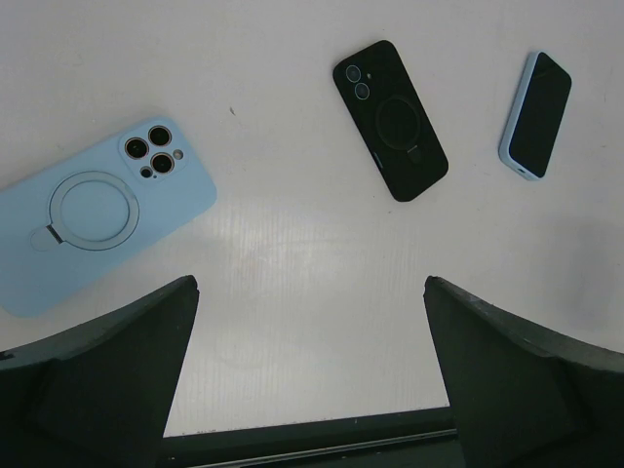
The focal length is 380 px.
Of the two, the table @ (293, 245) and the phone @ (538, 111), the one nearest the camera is the table.
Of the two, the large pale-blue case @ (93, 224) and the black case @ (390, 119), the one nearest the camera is the large pale-blue case.
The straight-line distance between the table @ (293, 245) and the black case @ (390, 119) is 0.154 m.
